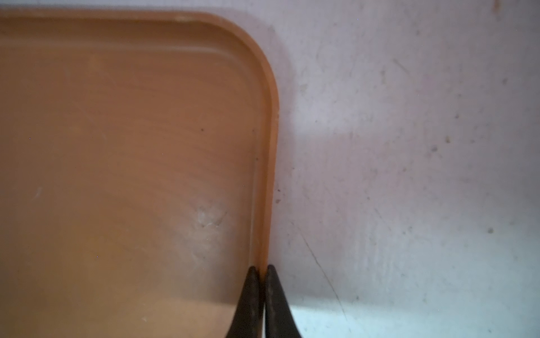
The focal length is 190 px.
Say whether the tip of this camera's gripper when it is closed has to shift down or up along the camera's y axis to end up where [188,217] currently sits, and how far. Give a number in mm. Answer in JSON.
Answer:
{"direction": "up", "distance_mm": 28}

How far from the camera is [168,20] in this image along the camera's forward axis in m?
0.077

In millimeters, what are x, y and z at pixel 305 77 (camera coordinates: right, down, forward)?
(20, -37, 81)

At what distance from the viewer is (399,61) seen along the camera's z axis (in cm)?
7.7

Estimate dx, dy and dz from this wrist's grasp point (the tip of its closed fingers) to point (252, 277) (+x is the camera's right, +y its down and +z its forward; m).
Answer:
(-0.002, -0.006, -0.011)

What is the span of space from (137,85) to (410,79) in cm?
11.7

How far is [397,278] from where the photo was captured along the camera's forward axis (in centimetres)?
9.2

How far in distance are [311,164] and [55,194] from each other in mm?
127

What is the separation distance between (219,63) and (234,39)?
0.011m

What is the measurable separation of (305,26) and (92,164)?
0.113 metres

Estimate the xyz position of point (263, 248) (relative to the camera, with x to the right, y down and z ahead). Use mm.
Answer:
(2, 37, 94)

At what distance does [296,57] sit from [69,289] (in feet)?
0.526

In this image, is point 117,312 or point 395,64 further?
point 117,312

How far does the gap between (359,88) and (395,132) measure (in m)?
0.024

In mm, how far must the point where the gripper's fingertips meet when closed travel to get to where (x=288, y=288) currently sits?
19

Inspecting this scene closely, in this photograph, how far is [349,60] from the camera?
0.260 ft

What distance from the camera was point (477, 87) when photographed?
7.6 cm

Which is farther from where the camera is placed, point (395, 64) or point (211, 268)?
point (211, 268)

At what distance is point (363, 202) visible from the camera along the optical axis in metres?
0.088

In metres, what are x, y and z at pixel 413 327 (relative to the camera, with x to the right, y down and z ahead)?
(0.077, 0.074, 0.094)

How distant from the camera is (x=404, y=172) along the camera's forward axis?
84mm

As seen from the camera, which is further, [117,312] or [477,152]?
[117,312]

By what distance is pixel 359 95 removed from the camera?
0.081 metres

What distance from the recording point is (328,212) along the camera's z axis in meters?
0.090

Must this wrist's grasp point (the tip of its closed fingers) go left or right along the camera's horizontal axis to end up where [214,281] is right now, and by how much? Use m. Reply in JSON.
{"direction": "left", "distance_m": 0.023}
